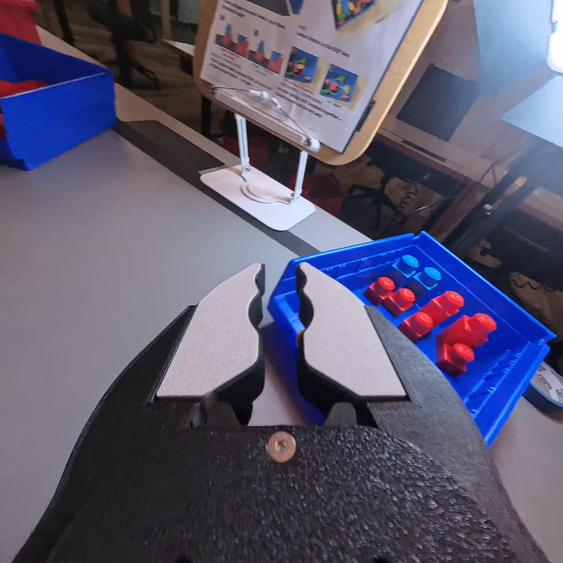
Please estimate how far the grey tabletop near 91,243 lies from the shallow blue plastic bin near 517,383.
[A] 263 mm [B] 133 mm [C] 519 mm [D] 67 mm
C

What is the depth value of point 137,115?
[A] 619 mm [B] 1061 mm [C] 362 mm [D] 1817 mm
A

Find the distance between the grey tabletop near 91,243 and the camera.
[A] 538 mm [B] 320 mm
B

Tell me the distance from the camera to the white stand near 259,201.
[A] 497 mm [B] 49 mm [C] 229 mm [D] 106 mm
A

